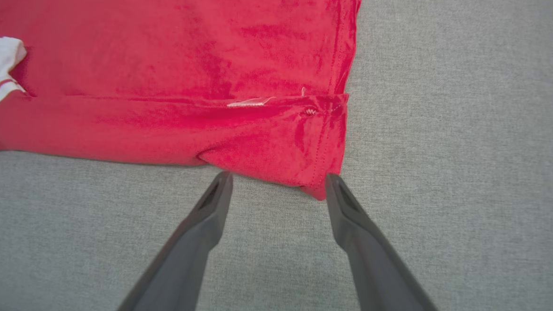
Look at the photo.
Give me the depth of the spot at (142, 247). (Unit: cm) Digits only.
Answer: 17.0
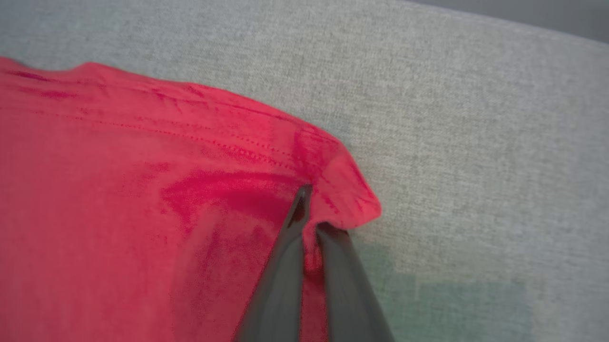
Give me the depth of the spot at (216, 112). (Unit: cm) Digits only.
Answer: 10.4
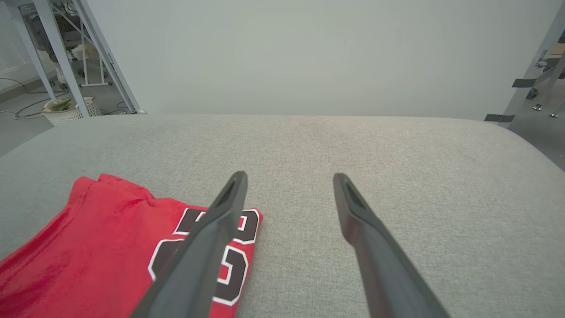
Give me the depth of the spot at (158, 158). (Unit: cm) Digits only.
Answer: 35.4
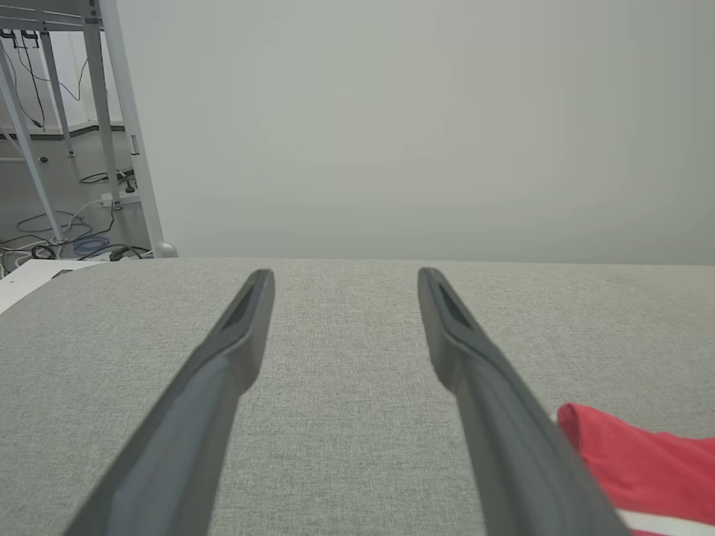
Give me the depth of the spot at (438, 301). (Unit: cm) Digits only.
Answer: 9.3
